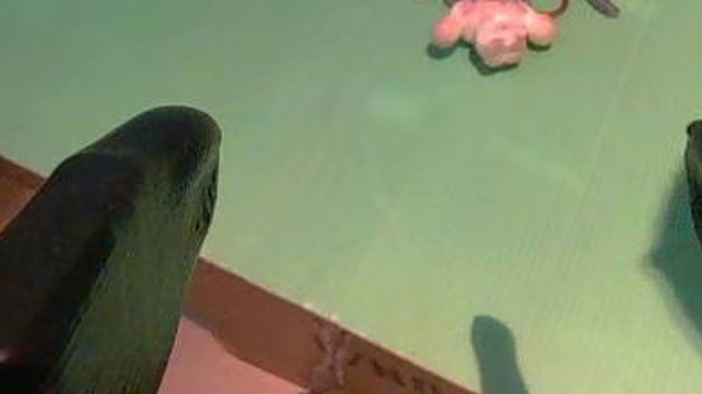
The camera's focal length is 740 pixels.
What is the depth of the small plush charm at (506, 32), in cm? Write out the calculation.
Physical span ≈ 4.3 cm
Edges: (450, 10), (541, 46)
Span in the image = √((541 − 450)² + (46 − 10)²) = 98 px
Depth = focal length × physical span ÷ span in the image = 740 × 4.3 ÷ 98 = 32.5 cm
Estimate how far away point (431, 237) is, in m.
0.278
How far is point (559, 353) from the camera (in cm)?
24.7
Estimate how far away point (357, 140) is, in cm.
30.8
